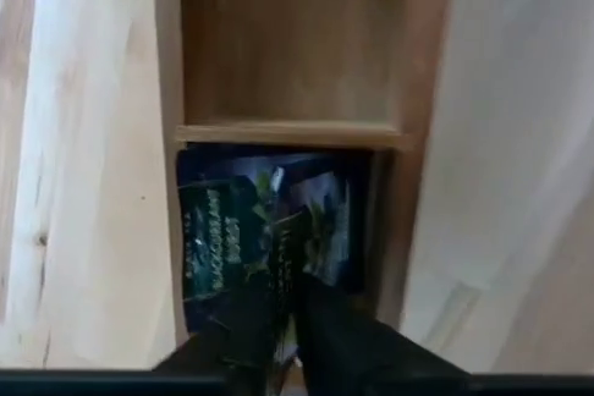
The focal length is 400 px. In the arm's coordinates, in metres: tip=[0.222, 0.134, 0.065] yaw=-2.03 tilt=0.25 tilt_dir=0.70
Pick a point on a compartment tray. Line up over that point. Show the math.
Compartment tray: pixel (293, 73)
Going straight down, the gripper lands at: (311, 229)
Offset right in the image: about -0.008 m
Offset up in the image: about 0.064 m
Image right, in the arm's axes = (cos(yaw), sin(yaw)) = (cos(-2.03), sin(-2.03)) = (-0.443, -0.896)
Image up, in the arm's axes = (-sin(yaw), cos(yaw)) = (0.896, -0.443)
Move = offset right * image right + offset up * image up = -0.008 * (-0.443, -0.896) + 0.064 * (0.896, -0.443) = (0.061, -0.021) m
New position = tip + move = (0.222, 0.134) + (0.061, -0.021) = (0.283, 0.113) m
Distance to move = sqrt(0.061^2 + (-0.021)^2) = 0.065 m
Lined up before the move (within 0.02 m)? 0.065 >= 0.02, so no
